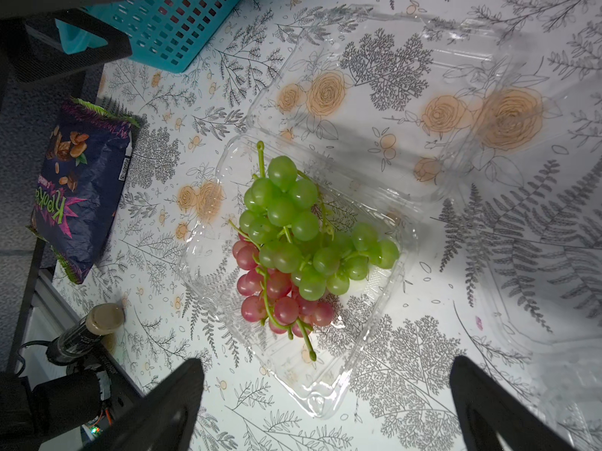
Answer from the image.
From the camera, how far is the surface at (500, 292)?
Answer:
154 millimetres
Along the viewing direction, how far away is the surface at (432, 60)?
Answer:
189 millimetres
How far from the camera would you say the surface at (147, 242) is?
Answer:
366 millimetres
From where this photo was taken, how far away is the surface at (30, 209)?
Answer:
514 millimetres
Tell me if the surface at (437, 380) is nearer to the camera than 300 millimetres. Yes or no?
Answer:
yes
what is distance between the surface at (500, 292) and the surface at (456, 334)
Answer:
39 millimetres
